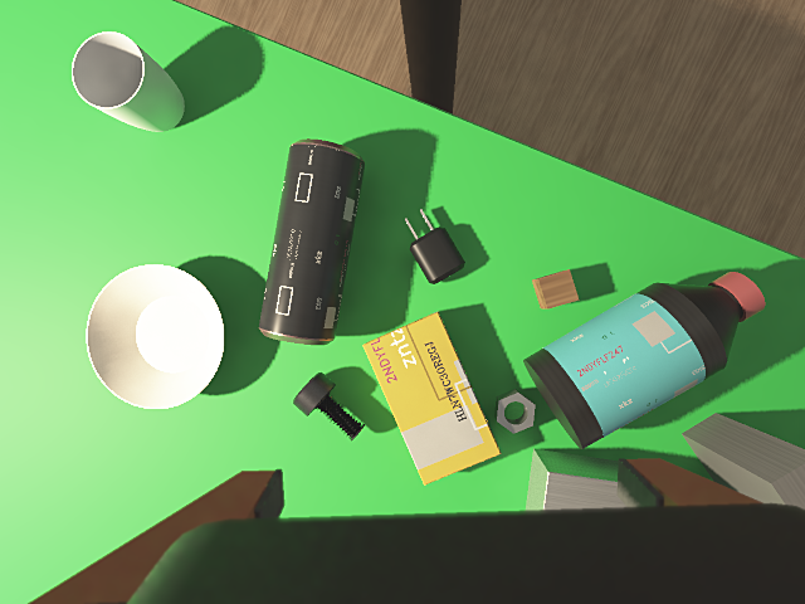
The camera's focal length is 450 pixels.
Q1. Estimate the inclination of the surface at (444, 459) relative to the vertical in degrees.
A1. 90

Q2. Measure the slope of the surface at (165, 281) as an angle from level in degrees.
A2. 46

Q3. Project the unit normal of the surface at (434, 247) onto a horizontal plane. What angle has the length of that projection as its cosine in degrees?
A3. 90

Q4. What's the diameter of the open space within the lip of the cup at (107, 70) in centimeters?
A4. 4.9

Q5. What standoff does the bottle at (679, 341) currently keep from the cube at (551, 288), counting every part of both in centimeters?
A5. 1.5

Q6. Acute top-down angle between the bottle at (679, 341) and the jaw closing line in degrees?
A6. 30

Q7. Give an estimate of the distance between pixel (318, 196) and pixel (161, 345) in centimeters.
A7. 17.5

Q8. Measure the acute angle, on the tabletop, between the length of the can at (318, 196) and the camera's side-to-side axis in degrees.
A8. 80

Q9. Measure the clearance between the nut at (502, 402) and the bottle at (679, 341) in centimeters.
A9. 0.8

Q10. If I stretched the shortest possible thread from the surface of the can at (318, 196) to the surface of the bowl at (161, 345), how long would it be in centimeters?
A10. 2.7

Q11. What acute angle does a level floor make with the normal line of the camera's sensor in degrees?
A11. 85

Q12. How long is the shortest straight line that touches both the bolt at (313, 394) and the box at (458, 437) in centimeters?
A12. 2.4

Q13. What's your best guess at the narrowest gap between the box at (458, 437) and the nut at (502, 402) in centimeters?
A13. 0.6

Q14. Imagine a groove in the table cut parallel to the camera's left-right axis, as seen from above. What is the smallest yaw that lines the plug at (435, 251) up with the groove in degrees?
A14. 60

